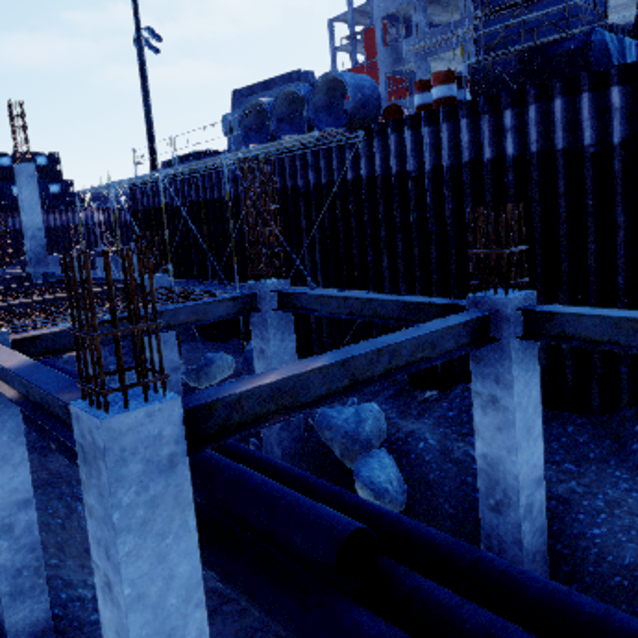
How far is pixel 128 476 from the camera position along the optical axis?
4.15 metres

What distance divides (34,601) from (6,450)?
7.56 feet

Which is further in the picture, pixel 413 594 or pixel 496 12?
pixel 496 12

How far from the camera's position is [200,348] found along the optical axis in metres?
20.8

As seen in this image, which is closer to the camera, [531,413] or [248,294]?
[531,413]

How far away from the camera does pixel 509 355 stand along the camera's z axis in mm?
7332

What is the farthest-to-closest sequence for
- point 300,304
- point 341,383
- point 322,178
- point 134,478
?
point 322,178
point 300,304
point 341,383
point 134,478

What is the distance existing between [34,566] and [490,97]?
448 inches

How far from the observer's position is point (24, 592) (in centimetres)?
860

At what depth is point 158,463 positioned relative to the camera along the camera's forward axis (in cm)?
430

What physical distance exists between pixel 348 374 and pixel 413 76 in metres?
45.2

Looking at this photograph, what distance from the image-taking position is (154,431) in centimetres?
425

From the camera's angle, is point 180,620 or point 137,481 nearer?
point 137,481

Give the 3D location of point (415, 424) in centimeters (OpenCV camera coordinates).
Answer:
(199, 217, 1273)

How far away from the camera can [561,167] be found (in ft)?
35.6

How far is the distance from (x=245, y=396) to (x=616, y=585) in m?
5.84

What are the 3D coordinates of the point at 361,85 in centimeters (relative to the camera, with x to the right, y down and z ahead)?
(110, -621, 1533)

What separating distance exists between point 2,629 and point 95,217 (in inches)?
1707

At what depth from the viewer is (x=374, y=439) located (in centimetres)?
1181

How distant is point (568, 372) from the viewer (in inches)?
456

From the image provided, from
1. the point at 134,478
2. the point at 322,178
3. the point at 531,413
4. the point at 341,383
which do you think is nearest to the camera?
the point at 134,478

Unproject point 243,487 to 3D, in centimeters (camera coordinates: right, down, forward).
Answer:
(-100, 215, 780)

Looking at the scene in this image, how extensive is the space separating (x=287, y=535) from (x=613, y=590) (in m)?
4.27
